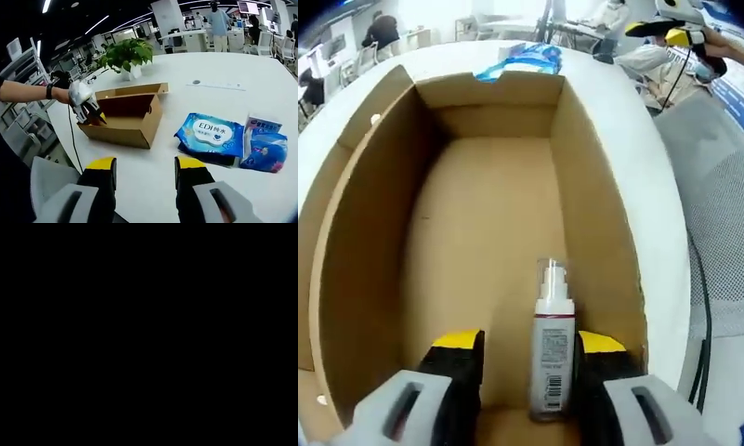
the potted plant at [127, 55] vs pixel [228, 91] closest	pixel [228, 91]
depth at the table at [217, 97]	411 mm
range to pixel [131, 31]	4998 mm
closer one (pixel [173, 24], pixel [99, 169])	pixel [99, 169]
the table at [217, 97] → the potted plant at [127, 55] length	559 mm
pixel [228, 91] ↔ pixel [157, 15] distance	5243 mm
